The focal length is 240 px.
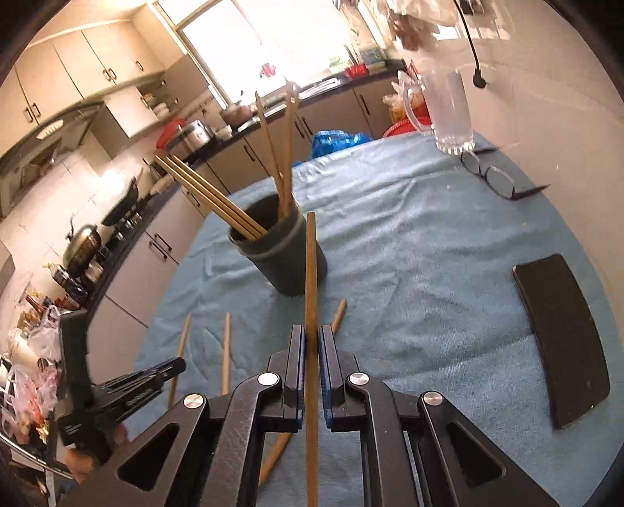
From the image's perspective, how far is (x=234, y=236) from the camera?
250mm

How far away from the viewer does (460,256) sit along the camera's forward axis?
21.7 cm

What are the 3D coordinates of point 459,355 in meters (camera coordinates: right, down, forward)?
(0.126, 0.071, 0.161)

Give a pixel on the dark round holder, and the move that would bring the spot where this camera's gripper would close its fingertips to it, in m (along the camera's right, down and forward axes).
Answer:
(287, 257), offset (-0.022, -0.049, 0.113)

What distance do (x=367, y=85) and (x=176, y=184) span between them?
1236 millimetres

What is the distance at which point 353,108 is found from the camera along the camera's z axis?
1.120m

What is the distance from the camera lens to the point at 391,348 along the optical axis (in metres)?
0.196

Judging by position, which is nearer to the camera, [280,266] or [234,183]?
[280,266]

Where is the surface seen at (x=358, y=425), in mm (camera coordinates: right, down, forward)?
(16, 48, 61)

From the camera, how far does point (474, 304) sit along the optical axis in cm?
18.0

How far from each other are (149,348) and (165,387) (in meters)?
0.114

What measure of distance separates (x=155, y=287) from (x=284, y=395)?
1173mm

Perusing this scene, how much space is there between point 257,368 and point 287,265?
117mm

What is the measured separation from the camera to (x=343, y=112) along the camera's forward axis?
1148 millimetres

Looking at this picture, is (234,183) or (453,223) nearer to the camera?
(453,223)

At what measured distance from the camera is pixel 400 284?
23.4 centimetres

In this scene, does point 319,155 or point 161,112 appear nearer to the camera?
point 319,155

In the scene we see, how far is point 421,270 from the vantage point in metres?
0.232
